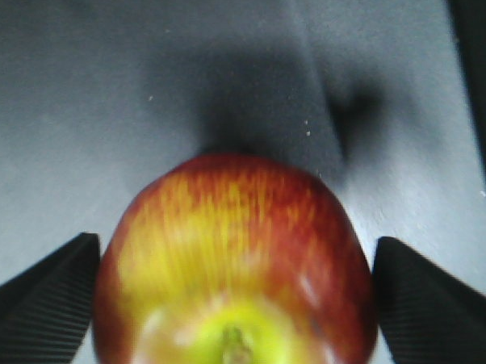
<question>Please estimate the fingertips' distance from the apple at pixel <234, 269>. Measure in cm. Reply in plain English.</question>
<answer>The Euclidean distance from the gripper fingertips to the apple at pixel <234, 269> is 3.5 centimeters.</answer>
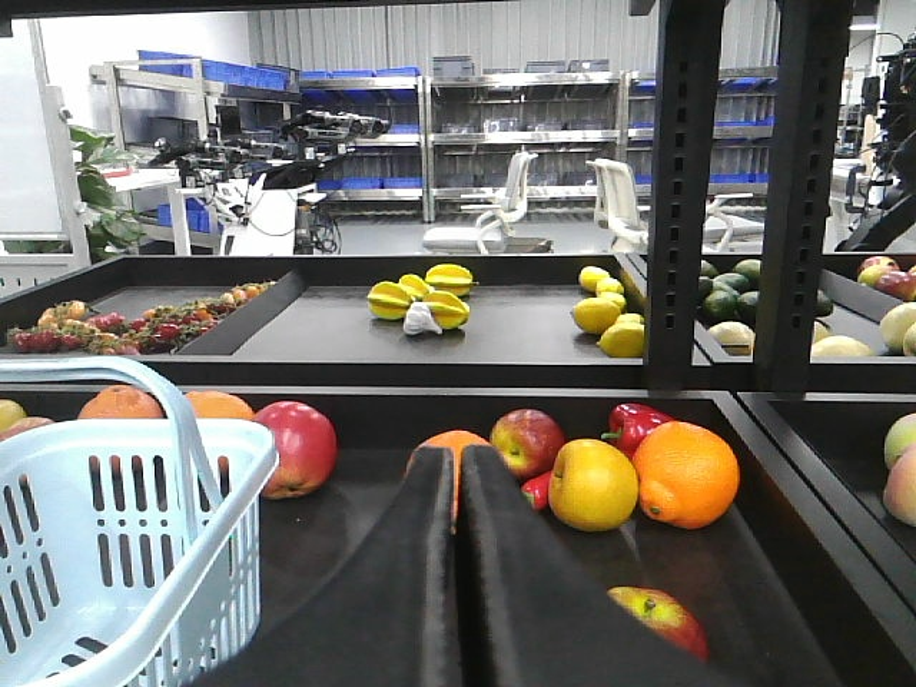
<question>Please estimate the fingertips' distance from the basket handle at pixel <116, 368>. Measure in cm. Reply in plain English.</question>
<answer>The Euclidean distance from the gripper fingertips to the basket handle at pixel <116, 368> is 31.7 centimeters.</answer>
